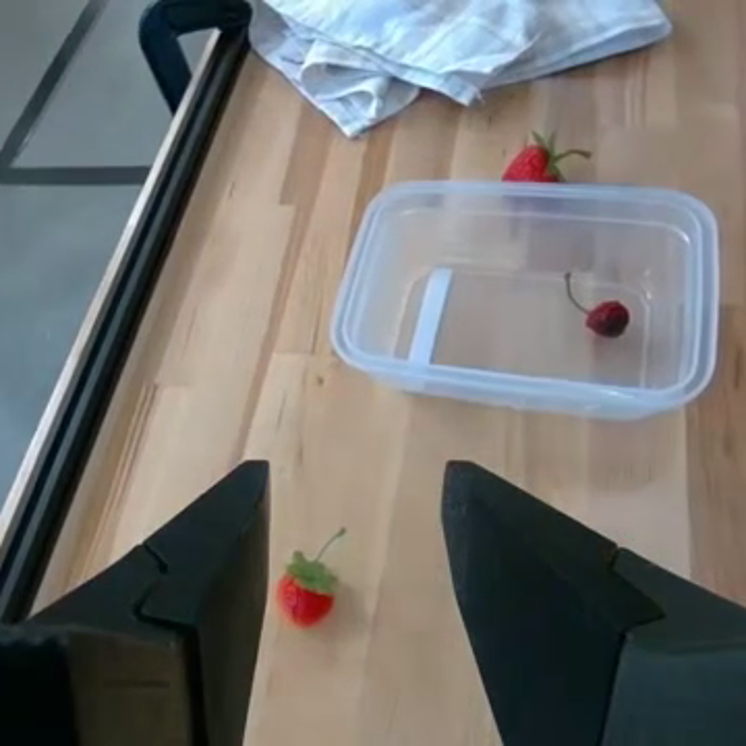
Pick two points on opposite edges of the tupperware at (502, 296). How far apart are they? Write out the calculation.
Actual size: about 19.7 cm
Edges: (338, 288), (719, 307)
Size in pixels = sqrt((719 - 338)^2 + (307 - 288)^2) = 381 px
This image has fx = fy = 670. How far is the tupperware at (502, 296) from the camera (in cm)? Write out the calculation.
Depth = focal length * actual size / size in pixels = 670 * 19.7 / 381 = 34.6 cm
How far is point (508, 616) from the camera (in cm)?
8.2
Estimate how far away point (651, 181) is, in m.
0.396
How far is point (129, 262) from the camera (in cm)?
45.5
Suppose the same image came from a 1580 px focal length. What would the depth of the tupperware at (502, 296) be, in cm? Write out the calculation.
Depth = focal length * actual size / size in pixels = 1580 * 19.7 / 381 = 81.7 cm
